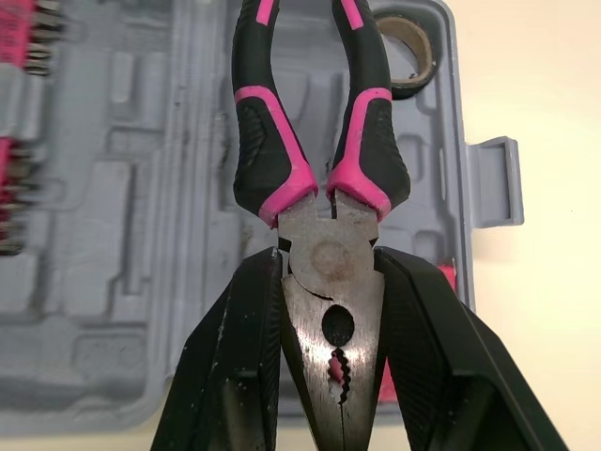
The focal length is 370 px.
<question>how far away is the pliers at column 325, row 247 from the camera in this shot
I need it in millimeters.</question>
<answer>It's about 88 mm away.</answer>
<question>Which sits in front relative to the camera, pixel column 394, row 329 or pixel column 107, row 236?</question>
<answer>Pixel column 394, row 329 is closer.</answer>
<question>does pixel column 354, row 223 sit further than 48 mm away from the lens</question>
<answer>yes</answer>
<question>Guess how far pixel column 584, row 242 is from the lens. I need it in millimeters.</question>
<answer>The depth is 189 mm.</answer>
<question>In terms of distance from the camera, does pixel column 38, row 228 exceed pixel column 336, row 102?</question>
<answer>no</answer>
